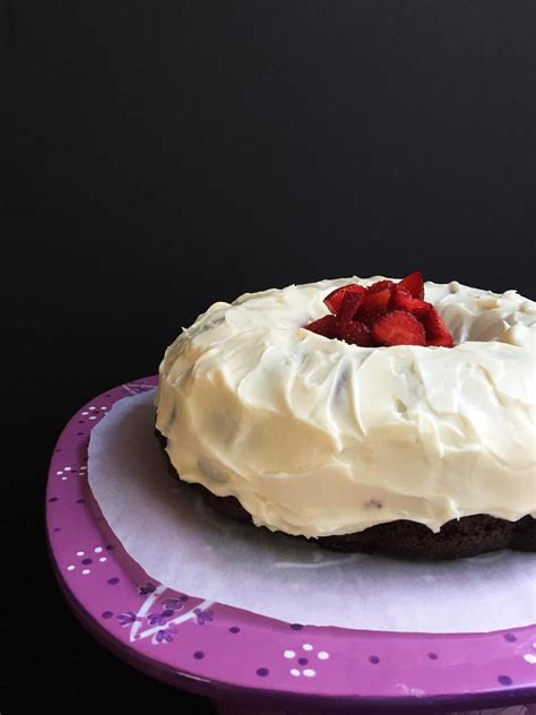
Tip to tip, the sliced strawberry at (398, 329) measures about 2.6 centimetres.
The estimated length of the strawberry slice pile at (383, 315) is 6.8 centimetres.
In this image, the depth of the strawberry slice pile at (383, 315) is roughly 56.5 centimetres.
